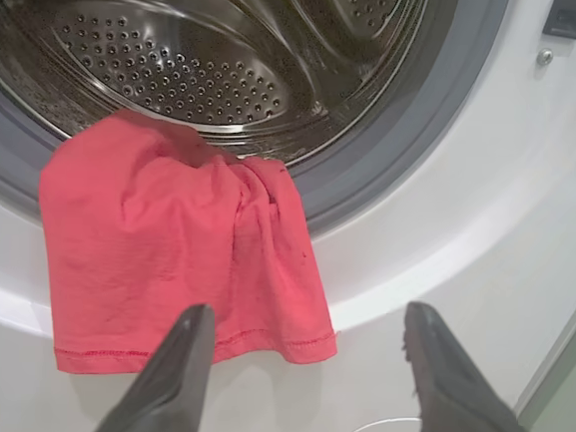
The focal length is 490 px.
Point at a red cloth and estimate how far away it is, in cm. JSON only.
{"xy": [173, 217], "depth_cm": 30.6}
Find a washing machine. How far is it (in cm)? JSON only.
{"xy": [474, 63], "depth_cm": 27.0}
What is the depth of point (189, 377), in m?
0.090
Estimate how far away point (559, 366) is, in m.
0.454
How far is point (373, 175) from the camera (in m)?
0.306
